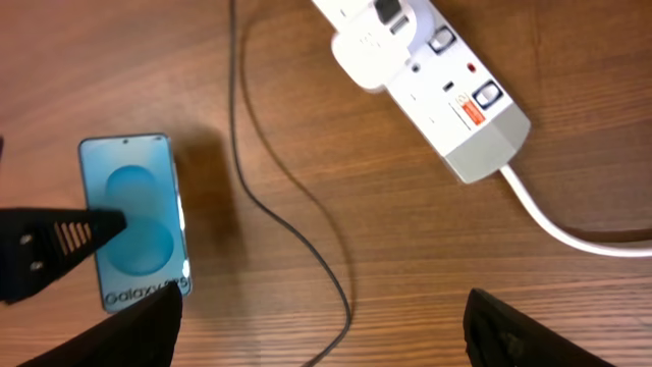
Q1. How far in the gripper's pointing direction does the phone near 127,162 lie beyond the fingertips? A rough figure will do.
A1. I'd say 19 cm.

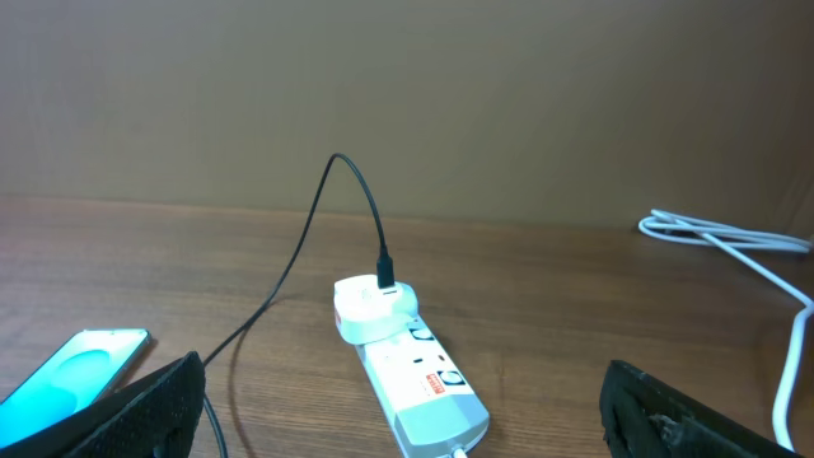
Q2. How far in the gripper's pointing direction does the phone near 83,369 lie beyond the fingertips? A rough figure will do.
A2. I'd say 18 cm.

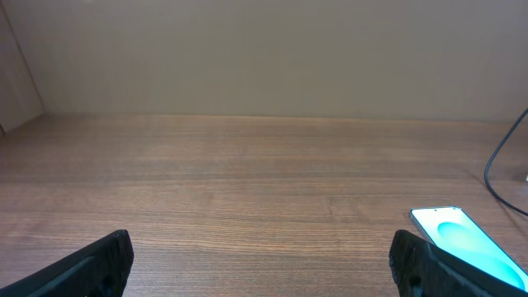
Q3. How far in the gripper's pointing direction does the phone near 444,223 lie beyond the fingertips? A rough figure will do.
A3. I'd say 18 cm.

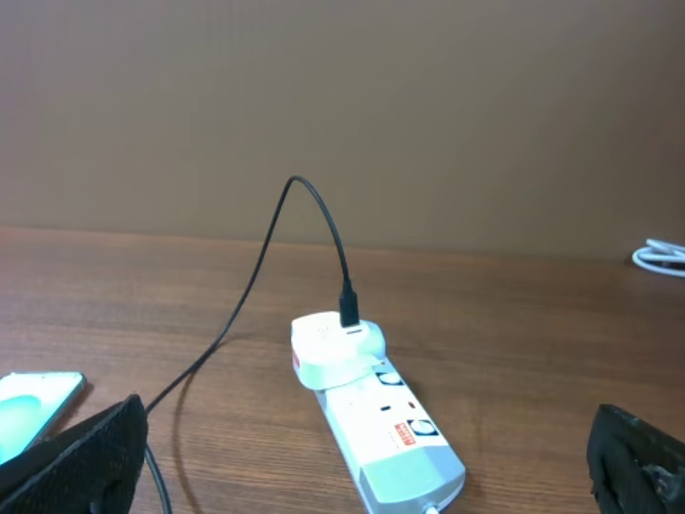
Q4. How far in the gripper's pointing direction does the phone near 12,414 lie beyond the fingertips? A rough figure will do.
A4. I'd say 18 cm.

